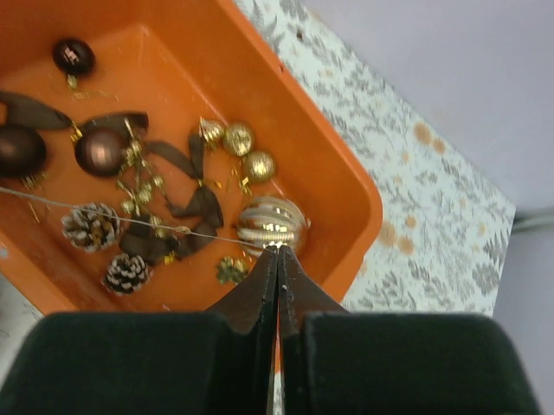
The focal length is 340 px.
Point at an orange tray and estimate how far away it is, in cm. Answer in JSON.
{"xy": [187, 60], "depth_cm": 38.6}
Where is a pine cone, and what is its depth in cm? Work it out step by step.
Position in the image: (91, 231)
Edge pixels: (80, 205), (102, 248)
Size in pixels = sqrt((102 - 80)**2 + (248 - 205)**2) = 48 px
Real size ~ 4.2 cm
Depth = focal length * real size / size in pixels = 340 * 4.2 / 48 = 29.8 cm
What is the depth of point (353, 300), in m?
0.438
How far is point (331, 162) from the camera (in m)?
0.354
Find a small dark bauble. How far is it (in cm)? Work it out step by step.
Position in the image: (22, 144)
Edge pixels: (23, 126), (23, 176)
Size in pixels = 176 - 126 = 50 px
Real size ~ 4.2 cm
Depth = focal length * real size / size in pixels = 340 * 4.2 / 50 = 28.6 cm
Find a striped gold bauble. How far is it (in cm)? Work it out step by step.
Position in the image: (272, 220)
Edge pixels: (237, 228), (308, 223)
Size in pixels = sqrt((308 - 237)**2 + (228 - 223)**2) = 71 px
Real size ~ 7.2 cm
Depth = focal length * real size / size in pixels = 340 * 7.2 / 71 = 34.5 cm
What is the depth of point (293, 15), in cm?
50.3
